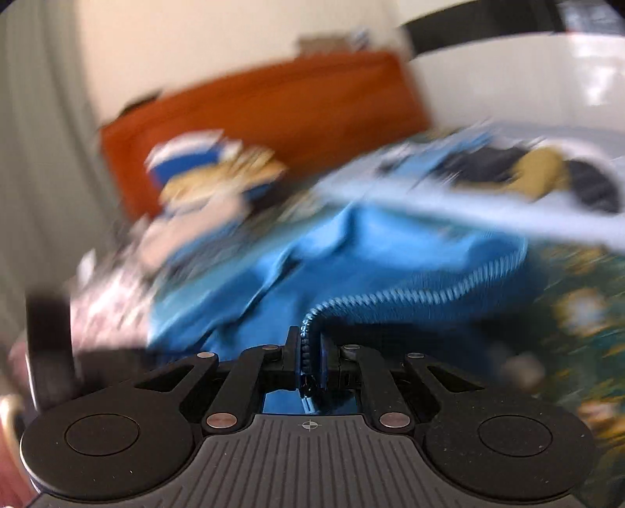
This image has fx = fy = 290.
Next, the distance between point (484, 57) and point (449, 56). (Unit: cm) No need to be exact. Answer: 27 cm.
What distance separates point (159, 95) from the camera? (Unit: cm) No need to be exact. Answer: 109 cm.
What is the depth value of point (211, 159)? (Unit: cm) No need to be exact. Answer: 96 cm.
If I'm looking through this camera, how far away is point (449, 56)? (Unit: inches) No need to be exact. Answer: 53 in.
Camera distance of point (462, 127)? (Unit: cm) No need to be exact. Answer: 147 cm.
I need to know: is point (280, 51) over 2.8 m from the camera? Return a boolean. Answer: False
